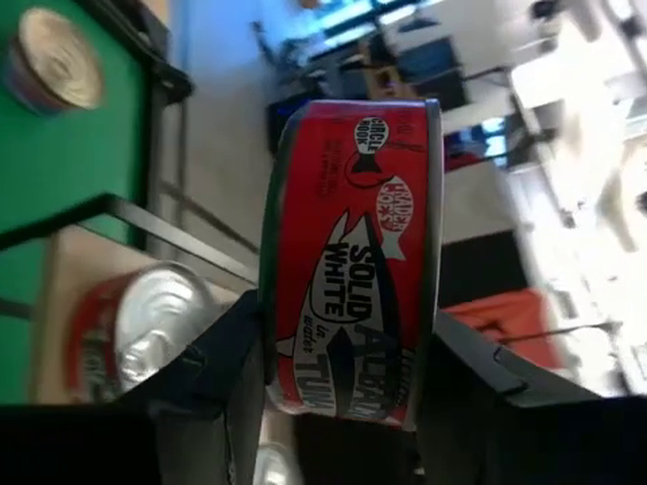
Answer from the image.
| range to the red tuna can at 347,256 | 8 cm |
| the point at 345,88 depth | 353 cm |
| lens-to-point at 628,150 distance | 379 cm |
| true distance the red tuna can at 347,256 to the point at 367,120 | 3 cm |
